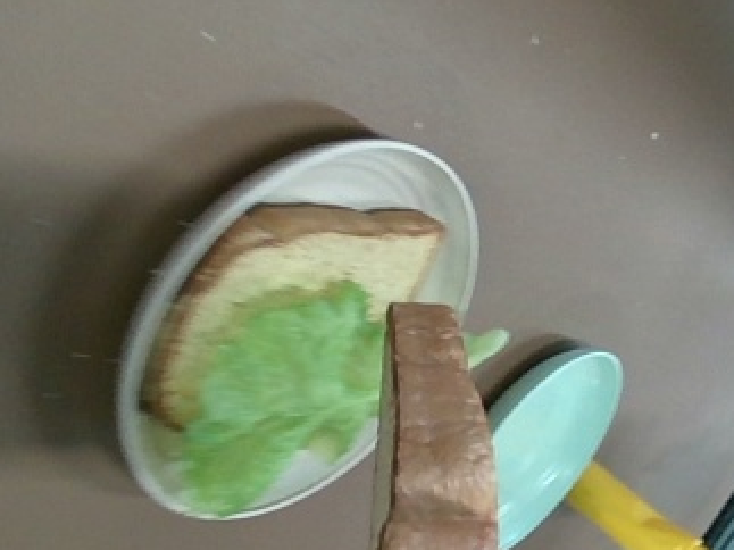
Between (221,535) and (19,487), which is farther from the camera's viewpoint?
(221,535)

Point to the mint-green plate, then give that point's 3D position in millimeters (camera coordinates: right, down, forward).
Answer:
(544, 448), at (147, 144, 712)

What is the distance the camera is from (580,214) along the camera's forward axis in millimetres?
572

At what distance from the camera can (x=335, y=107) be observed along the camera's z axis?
0.382m

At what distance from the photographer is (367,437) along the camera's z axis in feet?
1.577

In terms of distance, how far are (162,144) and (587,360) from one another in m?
0.411

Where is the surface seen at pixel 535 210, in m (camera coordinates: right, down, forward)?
(0.102, -0.039, 0.530)

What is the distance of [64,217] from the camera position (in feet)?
1.056

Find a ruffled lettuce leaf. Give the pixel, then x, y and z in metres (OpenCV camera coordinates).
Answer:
[282, 389], at (-0.035, 0.050, 0.381)

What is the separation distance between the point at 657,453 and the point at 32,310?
0.825 meters

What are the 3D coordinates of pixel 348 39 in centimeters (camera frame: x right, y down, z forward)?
(-0.6, -9.4, 36.8)

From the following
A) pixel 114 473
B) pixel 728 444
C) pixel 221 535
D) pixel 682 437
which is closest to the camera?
pixel 114 473

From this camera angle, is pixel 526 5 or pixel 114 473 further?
pixel 526 5

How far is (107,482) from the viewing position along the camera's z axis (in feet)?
1.308

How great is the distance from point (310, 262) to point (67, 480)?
5.41 inches

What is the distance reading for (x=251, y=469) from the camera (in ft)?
1.279

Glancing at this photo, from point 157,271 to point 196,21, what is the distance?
0.320 feet

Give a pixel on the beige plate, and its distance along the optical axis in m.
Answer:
(437, 196), 0.428 m

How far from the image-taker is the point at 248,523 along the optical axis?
0.487 meters

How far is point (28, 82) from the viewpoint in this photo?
29.2 centimetres
